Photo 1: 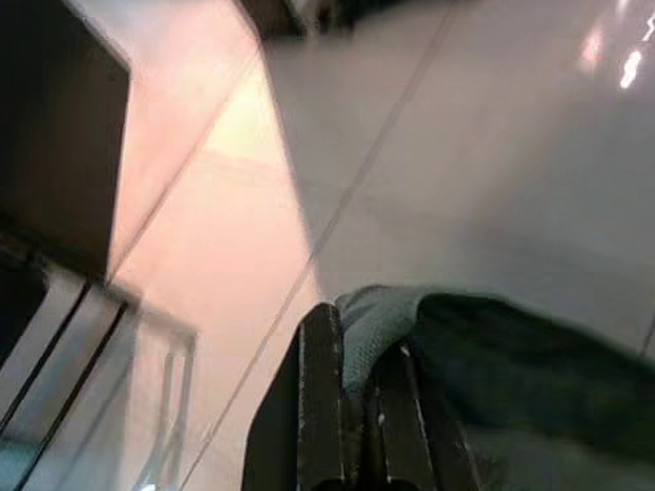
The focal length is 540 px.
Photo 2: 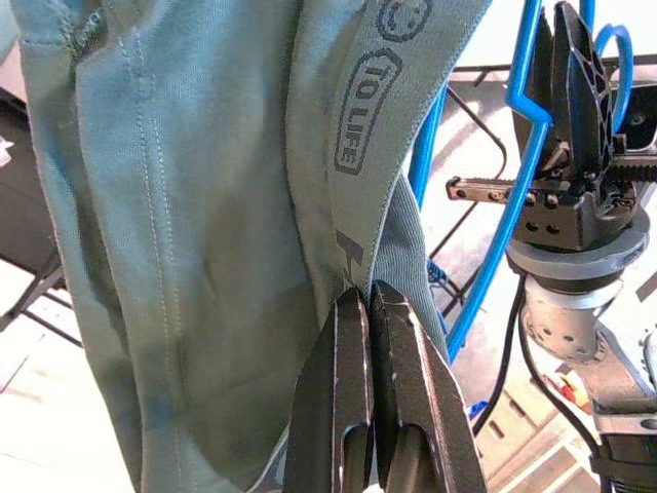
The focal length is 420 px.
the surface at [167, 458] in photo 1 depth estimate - 87 centimeters
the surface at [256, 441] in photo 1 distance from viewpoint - 7 centimeters
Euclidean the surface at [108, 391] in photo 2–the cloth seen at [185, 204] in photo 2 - 6 centimeters
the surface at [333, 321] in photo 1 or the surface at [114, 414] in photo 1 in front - the surface at [333, 321] in photo 1
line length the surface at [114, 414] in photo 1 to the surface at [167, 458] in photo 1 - 16 centimeters
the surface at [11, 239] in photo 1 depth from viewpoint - 77 centimeters
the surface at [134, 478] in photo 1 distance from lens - 88 centimeters
